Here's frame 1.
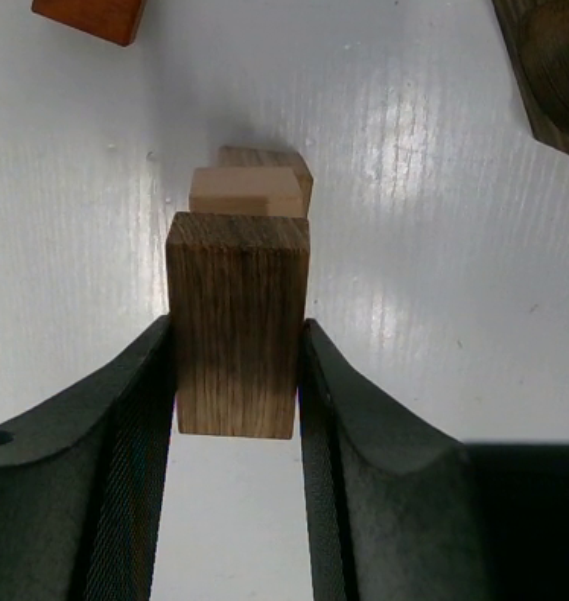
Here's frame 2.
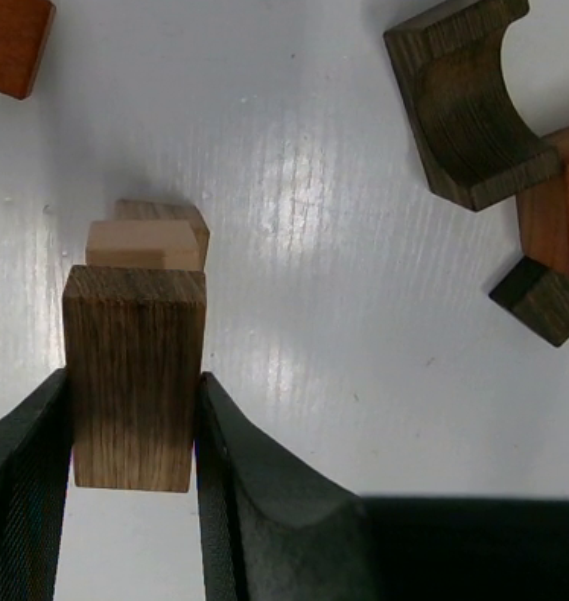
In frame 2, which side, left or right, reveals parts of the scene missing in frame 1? Right.
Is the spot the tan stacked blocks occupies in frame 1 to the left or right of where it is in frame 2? Right.
